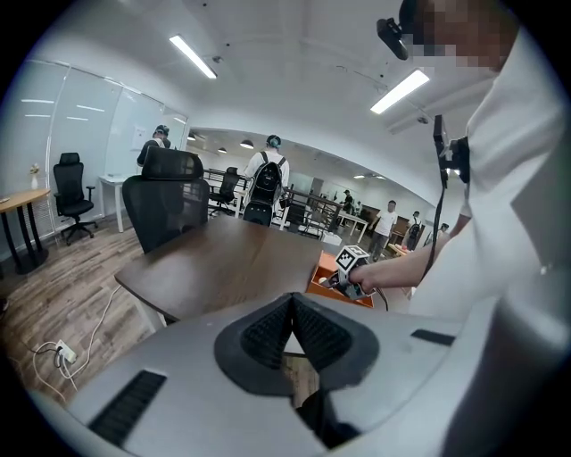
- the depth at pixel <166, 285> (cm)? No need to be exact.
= 30
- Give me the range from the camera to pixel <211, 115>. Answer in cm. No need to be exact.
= 258
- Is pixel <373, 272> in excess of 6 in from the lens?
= Yes.
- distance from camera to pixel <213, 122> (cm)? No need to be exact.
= 268
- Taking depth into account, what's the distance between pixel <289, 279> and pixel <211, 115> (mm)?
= 4188
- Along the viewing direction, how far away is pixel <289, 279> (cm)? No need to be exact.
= 52
